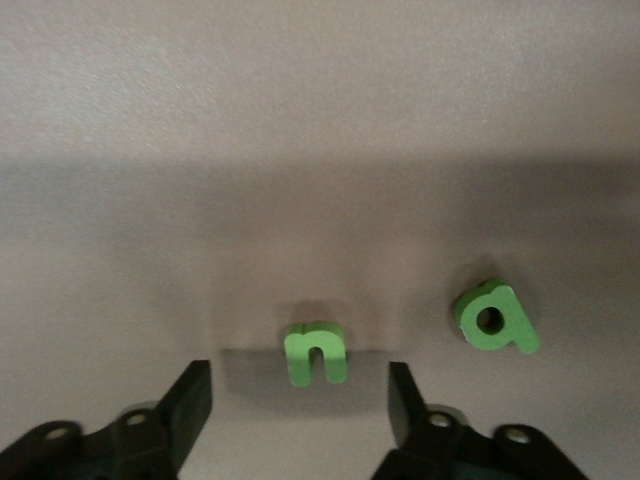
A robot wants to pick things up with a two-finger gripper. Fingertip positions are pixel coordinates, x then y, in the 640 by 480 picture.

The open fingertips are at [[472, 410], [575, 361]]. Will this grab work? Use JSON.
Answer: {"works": false, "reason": "misses"}

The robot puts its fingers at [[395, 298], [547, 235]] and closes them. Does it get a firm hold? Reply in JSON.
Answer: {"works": false, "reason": "misses"}

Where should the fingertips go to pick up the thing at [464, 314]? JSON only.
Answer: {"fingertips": [[437, 347], [545, 293]]}

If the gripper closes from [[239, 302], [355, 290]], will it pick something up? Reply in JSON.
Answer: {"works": false, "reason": "misses"}

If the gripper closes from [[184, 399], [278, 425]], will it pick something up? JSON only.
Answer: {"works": false, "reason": "misses"}

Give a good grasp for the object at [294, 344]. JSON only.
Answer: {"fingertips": [[260, 355], [372, 346]]}

